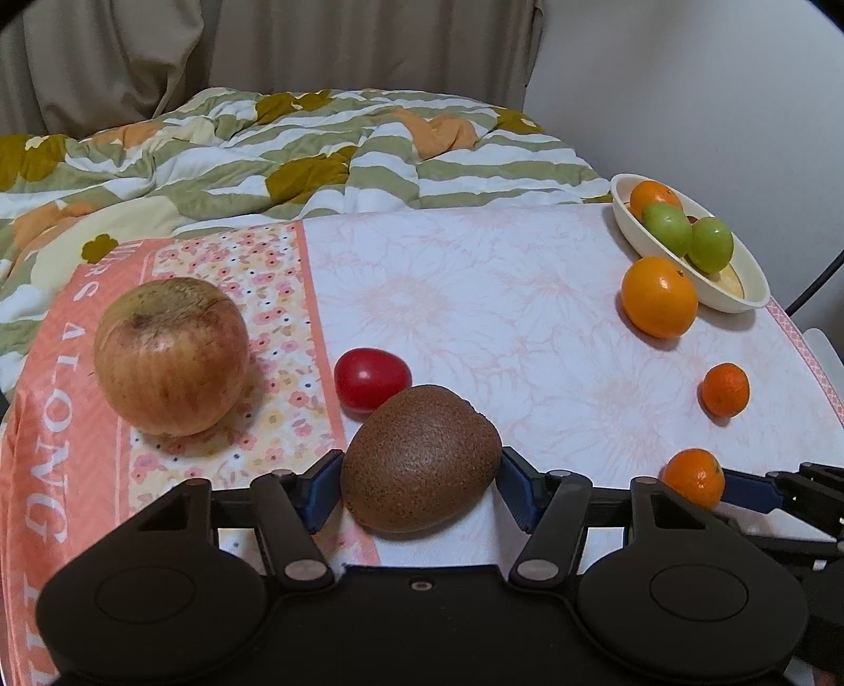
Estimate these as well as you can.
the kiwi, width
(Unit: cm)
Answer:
5.9 cm
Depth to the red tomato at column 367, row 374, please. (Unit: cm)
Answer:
16.7 cm
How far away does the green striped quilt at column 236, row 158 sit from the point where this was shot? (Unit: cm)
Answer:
61.6 cm
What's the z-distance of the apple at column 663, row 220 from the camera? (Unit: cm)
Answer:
26.6 cm
